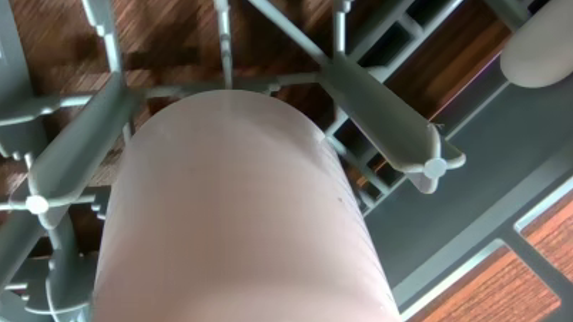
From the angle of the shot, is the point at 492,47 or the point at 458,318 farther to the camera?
the point at 458,318

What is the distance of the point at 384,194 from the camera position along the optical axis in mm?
186

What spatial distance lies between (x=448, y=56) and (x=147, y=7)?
10.5cm

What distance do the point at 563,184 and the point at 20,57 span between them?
0.557ft

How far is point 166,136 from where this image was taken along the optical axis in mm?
108

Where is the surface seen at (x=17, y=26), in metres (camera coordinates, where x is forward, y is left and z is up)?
(0.147, 0.090, 0.045)

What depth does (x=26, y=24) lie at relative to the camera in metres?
0.147

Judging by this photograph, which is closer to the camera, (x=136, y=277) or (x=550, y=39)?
(x=136, y=277)

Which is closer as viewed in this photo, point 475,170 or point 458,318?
point 475,170

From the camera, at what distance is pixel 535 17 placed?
0.155 meters

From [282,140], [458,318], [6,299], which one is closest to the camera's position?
[282,140]

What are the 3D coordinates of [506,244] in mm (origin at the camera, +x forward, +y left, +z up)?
(130, -59, -23)

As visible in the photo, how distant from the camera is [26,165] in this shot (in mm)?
168

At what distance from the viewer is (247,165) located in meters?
0.094

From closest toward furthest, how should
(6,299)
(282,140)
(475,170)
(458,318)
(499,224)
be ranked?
1. (282,140)
2. (499,224)
3. (475,170)
4. (6,299)
5. (458,318)

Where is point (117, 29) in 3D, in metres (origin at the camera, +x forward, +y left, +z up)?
(0.151, 0.057, 0.044)

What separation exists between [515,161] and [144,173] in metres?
0.110

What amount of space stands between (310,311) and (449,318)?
0.198 metres

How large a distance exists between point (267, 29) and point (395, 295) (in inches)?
3.81

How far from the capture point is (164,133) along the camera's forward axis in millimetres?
109

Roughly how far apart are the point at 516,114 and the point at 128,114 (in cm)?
12.2

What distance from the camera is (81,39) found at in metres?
0.152

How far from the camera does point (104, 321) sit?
0.235ft
